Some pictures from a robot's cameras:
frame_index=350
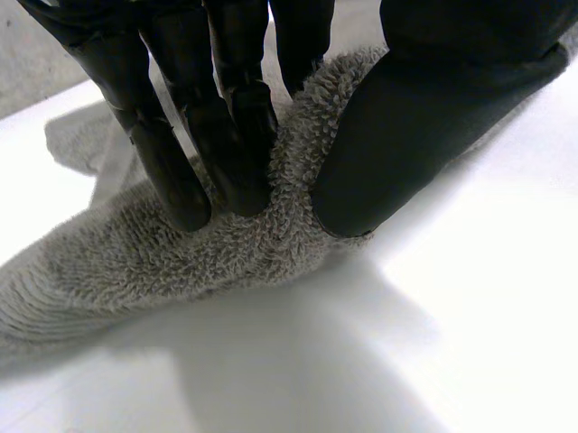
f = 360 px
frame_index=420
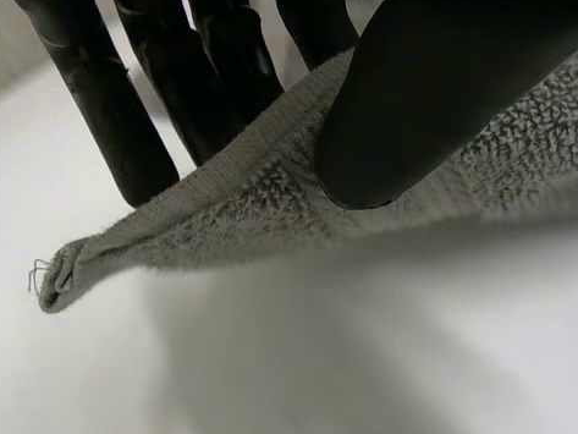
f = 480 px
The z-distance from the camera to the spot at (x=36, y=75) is 56.4 centimetres.
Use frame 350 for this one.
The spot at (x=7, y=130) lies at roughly 47.2 centimetres from the camera.
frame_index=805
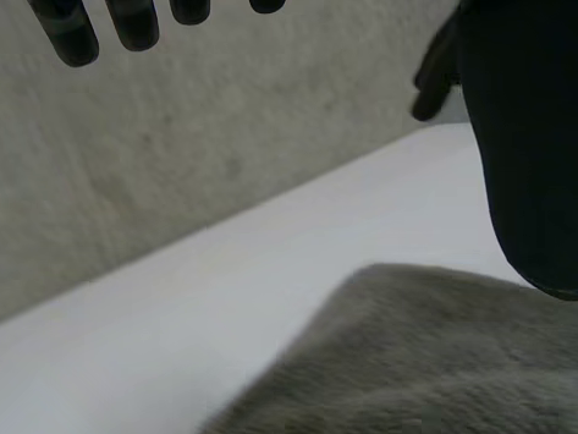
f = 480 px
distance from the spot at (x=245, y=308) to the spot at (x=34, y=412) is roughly 19.4 centimetres
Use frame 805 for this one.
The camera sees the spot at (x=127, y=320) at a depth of 50.2 centimetres.
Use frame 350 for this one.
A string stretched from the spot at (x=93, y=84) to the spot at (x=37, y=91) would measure 8.6 centimetres.
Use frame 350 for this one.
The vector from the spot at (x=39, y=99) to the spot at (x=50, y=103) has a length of 3.4 centimetres.
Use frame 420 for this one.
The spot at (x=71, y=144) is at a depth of 39.6 centimetres.
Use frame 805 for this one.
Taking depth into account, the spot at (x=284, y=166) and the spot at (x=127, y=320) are 37.0 centimetres apart.
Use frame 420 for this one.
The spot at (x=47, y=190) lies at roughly 36.2 centimetres from the camera.
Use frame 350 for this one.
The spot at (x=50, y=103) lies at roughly 51.4 centimetres from the camera.
